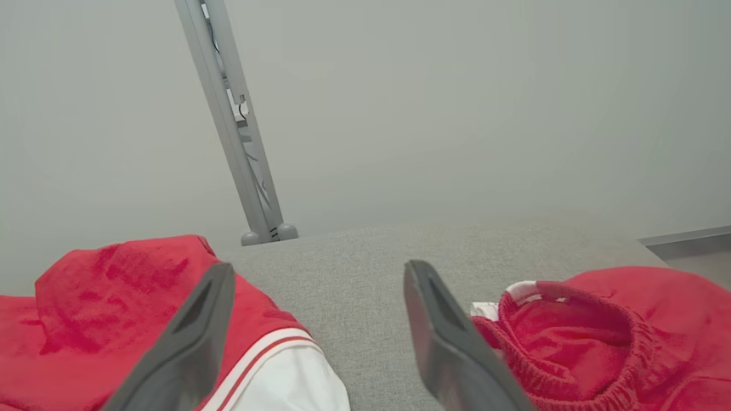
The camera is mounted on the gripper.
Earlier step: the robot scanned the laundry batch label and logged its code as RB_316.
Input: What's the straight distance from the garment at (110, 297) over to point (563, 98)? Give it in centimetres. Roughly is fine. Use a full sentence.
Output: The actual distance between the garment at (110, 297) and point (563, 98) is close to 76 centimetres.
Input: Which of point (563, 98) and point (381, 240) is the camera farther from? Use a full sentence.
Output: Of point (563, 98) and point (381, 240), the one farther from the camera is point (563, 98).
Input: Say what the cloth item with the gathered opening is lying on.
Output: the grey surface
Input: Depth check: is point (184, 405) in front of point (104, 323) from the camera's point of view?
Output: Yes
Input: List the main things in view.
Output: red and white cloth items, grey surface, grey metal post, gripper fingers, pale wall
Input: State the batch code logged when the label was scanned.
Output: RB_316
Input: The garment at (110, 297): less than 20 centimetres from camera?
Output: No
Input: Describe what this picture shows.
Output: Two gripper fingers reach over a grey fabric-like surface with red and white cloth items on either side, and a grey metal post stands behind it against a pale wall.
